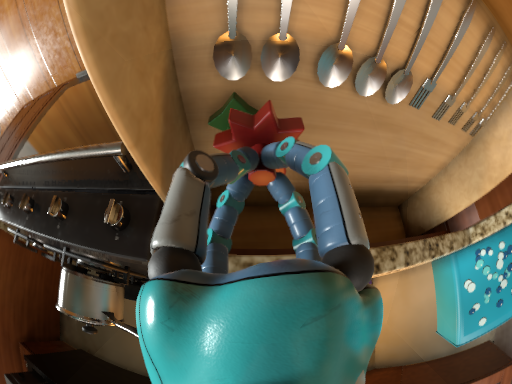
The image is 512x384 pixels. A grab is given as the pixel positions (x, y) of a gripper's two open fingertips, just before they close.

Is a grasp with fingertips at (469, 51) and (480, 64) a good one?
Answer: Yes

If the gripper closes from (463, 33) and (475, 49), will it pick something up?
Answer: No

